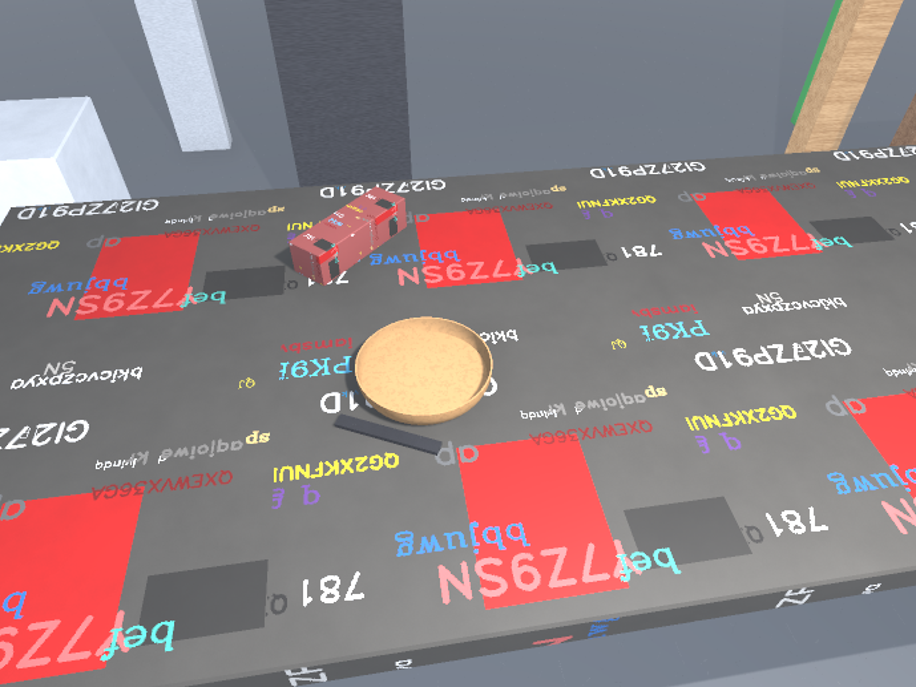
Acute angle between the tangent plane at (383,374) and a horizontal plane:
0°
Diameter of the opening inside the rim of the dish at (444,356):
10 cm
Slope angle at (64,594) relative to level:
0°
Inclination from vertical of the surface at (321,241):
90°
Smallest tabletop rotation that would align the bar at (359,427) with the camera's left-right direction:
19°
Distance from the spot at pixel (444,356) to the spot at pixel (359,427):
9 cm
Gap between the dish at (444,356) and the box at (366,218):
10 cm
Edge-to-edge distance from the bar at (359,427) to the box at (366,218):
16 cm
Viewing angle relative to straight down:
46°
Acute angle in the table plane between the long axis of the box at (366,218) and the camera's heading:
36°
